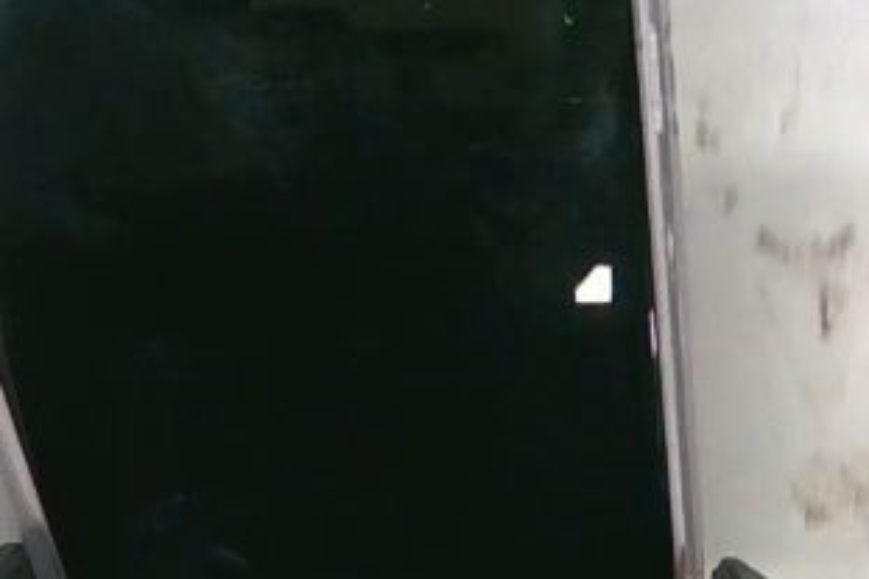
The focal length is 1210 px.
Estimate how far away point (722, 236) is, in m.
0.145
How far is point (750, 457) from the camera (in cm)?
16.0
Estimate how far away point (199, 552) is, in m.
0.135
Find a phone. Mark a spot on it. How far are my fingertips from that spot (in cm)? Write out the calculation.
Where the fingertips would meet: at (376, 578), depth ~ 14.9 cm
Phone: at (280, 104), depth ~ 11.6 cm
Forward = object depth - fingertip depth = 11.6 - 14.9 = -3.3 cm
Right of the fingertips ~ -0.8 cm
Down from the fingertips ~ -4.9 cm
Distance = sqrt(forward**2 + right**2 + down**2) = sqrt((-3.3)**2 + (-0.8)**2 + (-4.9)**2) = 6.0 cm
